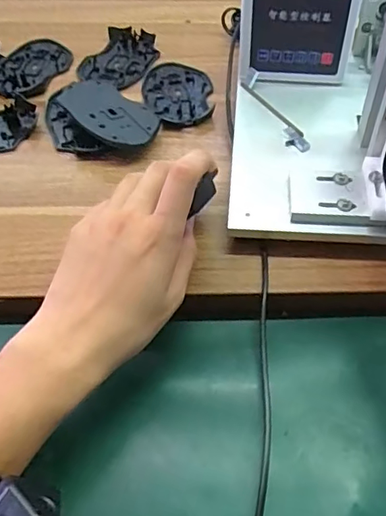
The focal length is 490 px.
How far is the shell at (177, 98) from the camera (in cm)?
53.1
